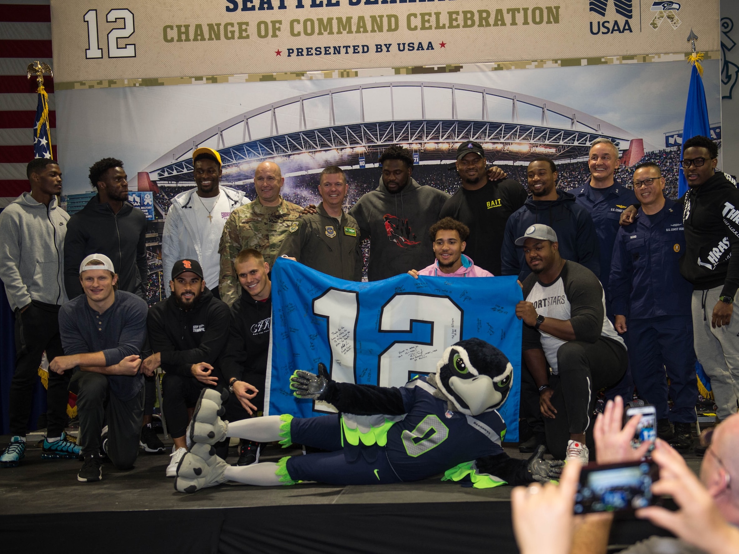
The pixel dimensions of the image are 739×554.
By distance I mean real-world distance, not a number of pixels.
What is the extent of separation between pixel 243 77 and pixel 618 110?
357 cm

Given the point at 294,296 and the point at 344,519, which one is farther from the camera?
the point at 294,296

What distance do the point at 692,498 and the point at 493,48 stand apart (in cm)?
536

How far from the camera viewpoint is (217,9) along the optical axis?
583cm

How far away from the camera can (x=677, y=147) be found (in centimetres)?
567

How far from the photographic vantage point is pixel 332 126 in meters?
5.87

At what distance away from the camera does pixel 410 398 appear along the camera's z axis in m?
3.31

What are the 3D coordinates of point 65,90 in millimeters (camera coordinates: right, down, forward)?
(-2921, -1789, 5853)

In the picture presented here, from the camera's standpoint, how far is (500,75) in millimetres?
5746

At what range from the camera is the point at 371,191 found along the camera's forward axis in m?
5.09

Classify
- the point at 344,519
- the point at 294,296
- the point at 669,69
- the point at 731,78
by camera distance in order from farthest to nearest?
the point at 731,78, the point at 669,69, the point at 294,296, the point at 344,519

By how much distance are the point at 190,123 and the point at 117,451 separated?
3.18 metres

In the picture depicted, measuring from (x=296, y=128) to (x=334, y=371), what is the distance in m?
2.75

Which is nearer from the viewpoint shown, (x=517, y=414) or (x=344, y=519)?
(x=344, y=519)

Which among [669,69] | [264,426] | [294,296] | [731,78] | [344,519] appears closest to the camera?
[344,519]

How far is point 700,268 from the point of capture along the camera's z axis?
4.29 meters

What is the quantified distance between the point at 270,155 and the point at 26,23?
142 inches

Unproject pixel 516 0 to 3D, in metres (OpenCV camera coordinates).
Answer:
(1.37, -2.59, 5.69)

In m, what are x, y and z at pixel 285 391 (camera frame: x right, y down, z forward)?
(-0.58, 0.79, 4.16)

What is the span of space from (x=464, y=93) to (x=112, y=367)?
391 centimetres

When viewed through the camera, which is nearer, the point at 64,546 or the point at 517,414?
the point at 64,546

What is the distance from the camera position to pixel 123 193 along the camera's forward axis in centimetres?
500

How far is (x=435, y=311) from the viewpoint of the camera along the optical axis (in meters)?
4.11
